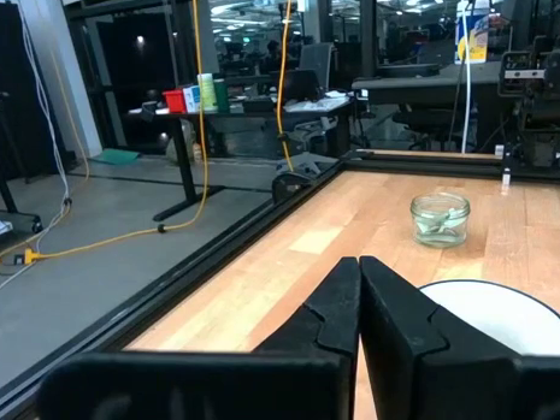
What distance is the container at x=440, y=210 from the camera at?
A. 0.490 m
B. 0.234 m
A.
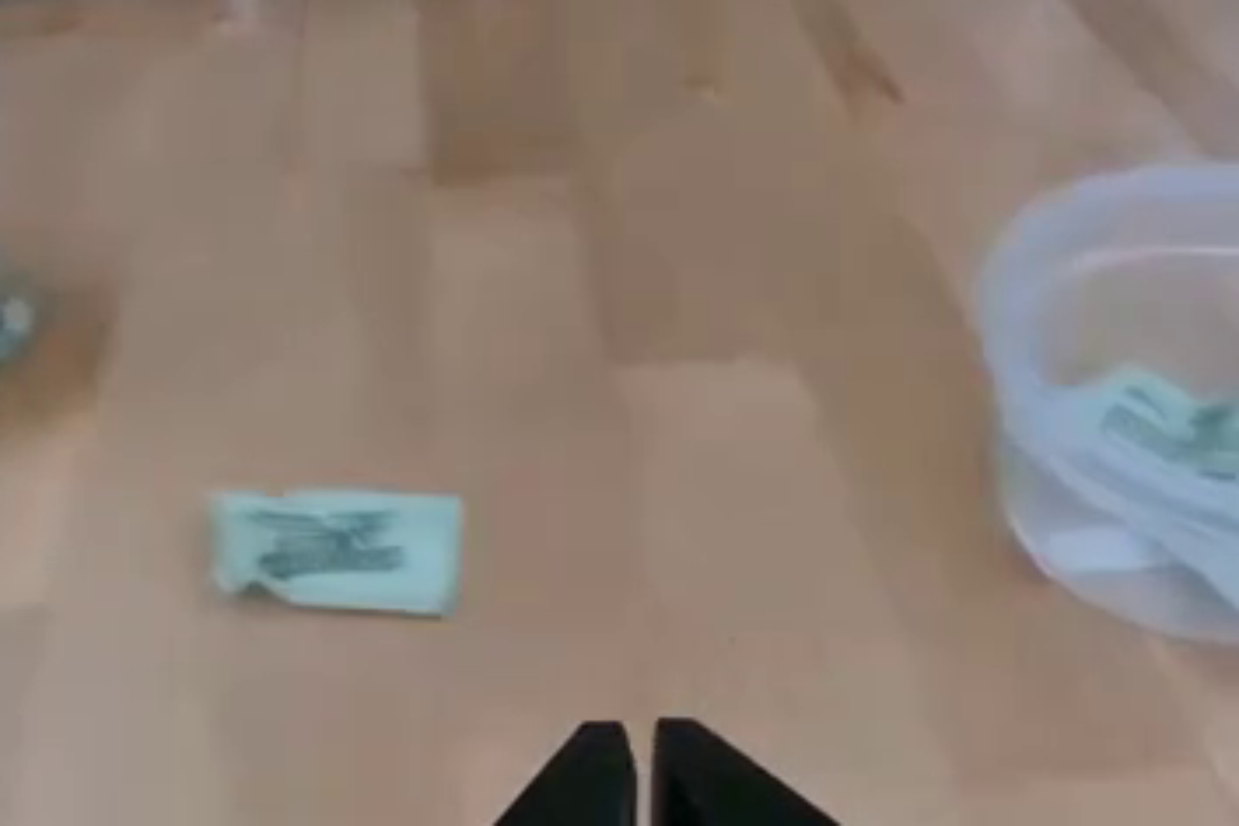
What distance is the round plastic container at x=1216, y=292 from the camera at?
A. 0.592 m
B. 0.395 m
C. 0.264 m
C.
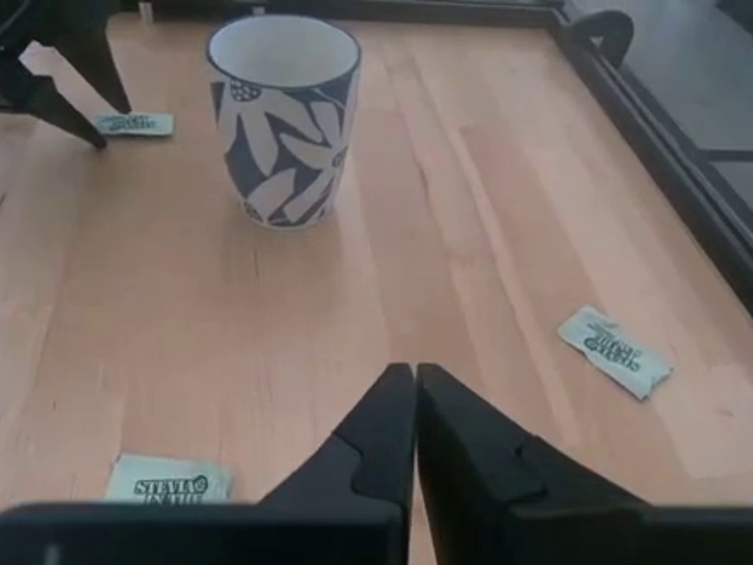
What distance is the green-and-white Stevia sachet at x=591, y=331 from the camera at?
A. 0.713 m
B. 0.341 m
B.
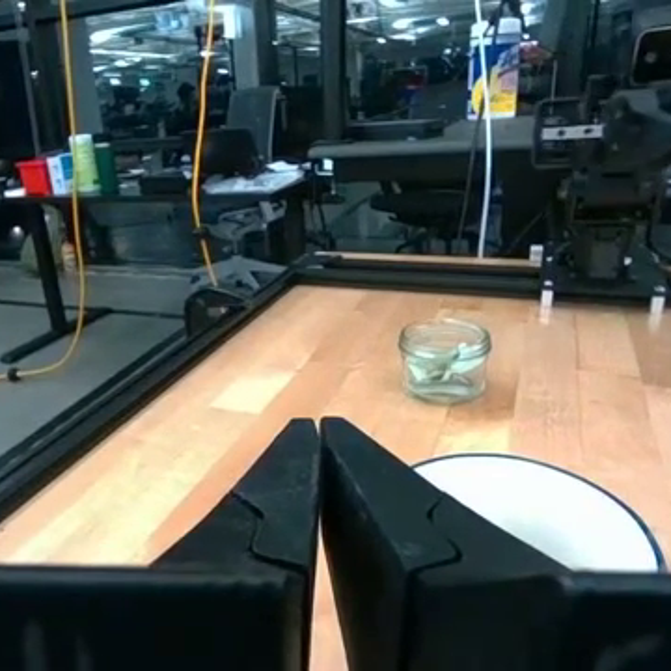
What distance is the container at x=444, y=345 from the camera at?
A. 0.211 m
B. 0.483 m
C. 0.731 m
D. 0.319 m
B.
